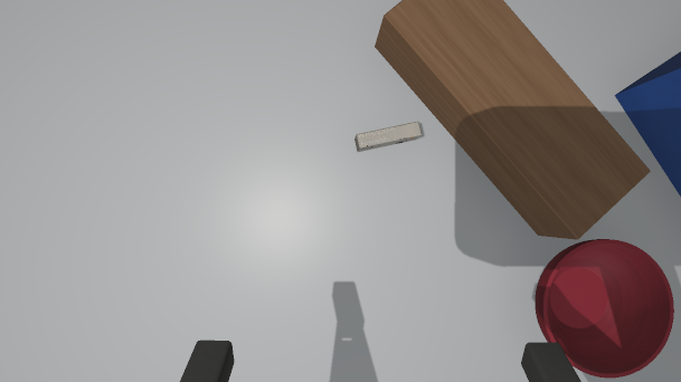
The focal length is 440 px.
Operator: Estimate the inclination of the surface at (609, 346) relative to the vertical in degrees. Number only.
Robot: 39
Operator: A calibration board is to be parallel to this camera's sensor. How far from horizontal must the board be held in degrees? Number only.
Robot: 4
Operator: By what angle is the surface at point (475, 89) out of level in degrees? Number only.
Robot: 0
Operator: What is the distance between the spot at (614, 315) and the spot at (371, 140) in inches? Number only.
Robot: 10
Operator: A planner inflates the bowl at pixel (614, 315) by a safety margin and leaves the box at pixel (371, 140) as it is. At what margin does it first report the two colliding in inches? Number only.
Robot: 5
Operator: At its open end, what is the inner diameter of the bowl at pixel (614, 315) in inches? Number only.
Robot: 4
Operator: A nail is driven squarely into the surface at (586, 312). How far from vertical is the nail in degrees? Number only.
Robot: 0
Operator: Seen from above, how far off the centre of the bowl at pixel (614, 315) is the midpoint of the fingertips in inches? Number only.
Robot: 8
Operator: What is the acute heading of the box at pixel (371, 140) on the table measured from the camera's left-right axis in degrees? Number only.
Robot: 13
